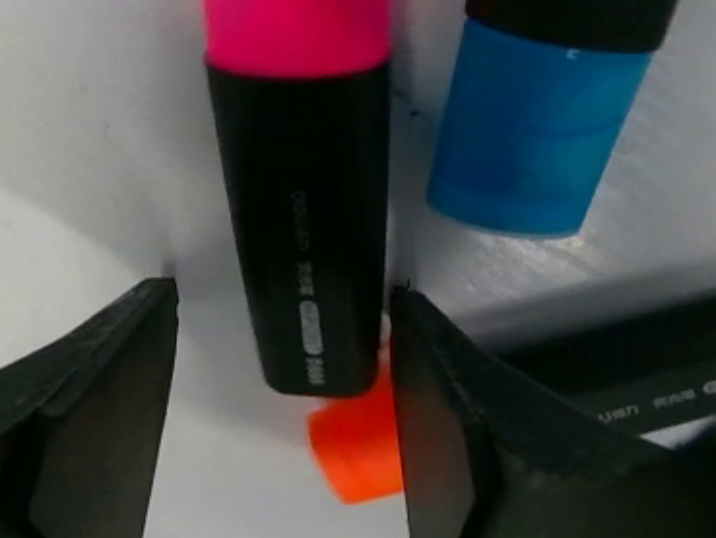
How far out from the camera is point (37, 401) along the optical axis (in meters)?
0.085

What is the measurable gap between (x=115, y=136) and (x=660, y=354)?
0.105 m

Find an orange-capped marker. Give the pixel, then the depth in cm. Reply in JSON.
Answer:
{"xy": [697, 356], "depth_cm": 14.2}

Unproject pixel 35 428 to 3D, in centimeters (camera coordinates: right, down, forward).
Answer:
(-3.3, 1.6, 7.8)

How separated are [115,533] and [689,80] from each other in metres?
0.109

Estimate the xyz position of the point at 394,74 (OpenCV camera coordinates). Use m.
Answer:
(0.006, -0.031, 0.120)

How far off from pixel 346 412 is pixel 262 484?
44mm

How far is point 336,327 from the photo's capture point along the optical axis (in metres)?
0.135

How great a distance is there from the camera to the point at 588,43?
0.101 m

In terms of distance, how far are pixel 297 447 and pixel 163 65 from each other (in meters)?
0.098

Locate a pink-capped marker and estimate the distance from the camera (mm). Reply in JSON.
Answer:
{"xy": [293, 133], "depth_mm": 108}

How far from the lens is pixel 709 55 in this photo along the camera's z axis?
0.117 meters

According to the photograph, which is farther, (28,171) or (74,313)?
(74,313)

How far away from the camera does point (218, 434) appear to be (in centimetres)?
17.9

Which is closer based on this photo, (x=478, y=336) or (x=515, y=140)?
(x=515, y=140)

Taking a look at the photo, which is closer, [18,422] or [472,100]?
[18,422]

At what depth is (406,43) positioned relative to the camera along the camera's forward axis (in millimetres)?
116

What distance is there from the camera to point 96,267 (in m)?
0.148

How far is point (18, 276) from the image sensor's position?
0.150 m
